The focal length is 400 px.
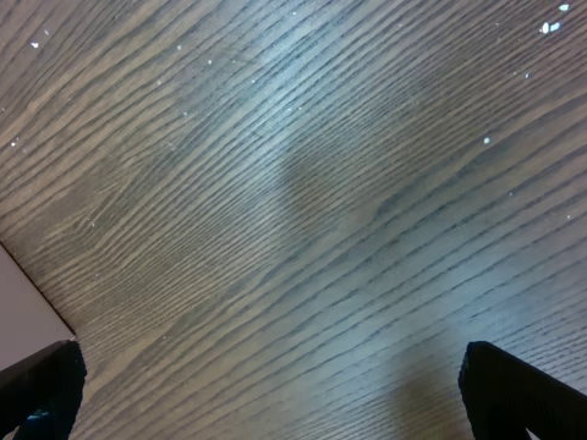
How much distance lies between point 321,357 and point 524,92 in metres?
0.184

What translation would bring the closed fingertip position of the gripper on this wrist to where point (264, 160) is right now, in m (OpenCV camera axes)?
(-0.010, -0.068, 0.127)

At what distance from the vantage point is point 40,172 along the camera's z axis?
9.56 inches

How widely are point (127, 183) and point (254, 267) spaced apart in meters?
0.093

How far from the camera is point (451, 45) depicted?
0.193 meters

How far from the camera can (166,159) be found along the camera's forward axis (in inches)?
9.01

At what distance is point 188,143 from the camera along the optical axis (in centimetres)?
22.4

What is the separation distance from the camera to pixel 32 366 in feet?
0.245

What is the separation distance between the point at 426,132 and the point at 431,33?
4.7 cm

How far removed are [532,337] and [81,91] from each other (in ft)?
0.966

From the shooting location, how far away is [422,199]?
0.216 meters

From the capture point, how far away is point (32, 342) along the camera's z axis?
0.246 m

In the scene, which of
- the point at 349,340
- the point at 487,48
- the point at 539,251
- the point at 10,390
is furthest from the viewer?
the point at 349,340

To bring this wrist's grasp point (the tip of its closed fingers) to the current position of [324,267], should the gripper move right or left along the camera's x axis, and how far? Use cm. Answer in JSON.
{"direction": "right", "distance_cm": 2.5}

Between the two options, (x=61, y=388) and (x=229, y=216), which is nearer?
(x=61, y=388)

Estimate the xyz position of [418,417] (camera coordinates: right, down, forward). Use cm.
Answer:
(7.9, 12.5, 25.6)

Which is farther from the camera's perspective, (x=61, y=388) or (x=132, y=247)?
(x=132, y=247)

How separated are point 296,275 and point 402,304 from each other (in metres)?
0.064

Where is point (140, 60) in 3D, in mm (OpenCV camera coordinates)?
(-86, -89, 214)

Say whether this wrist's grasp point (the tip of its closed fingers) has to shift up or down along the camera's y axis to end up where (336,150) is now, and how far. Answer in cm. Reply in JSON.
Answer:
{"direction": "up", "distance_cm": 7.1}

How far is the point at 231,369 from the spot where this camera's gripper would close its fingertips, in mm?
187

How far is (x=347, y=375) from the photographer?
0.254 meters

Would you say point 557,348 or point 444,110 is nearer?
point 444,110

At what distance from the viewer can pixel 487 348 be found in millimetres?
88

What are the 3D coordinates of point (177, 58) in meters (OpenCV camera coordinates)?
(-0.063, -0.088, 0.211)

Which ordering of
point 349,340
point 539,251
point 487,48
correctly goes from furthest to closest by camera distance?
point 349,340
point 539,251
point 487,48

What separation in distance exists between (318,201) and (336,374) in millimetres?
114
